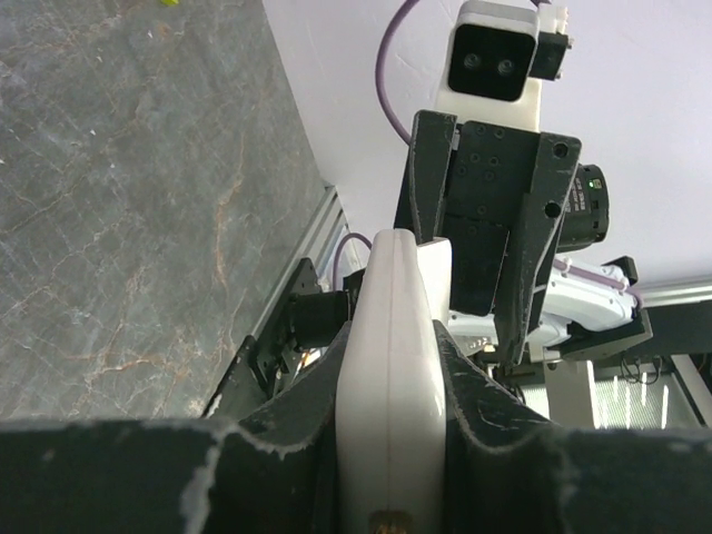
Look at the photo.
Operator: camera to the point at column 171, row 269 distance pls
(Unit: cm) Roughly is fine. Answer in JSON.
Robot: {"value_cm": 39}
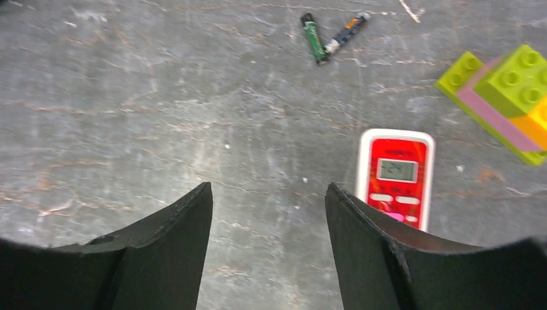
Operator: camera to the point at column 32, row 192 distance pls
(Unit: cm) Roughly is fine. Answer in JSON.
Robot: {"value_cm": 26}
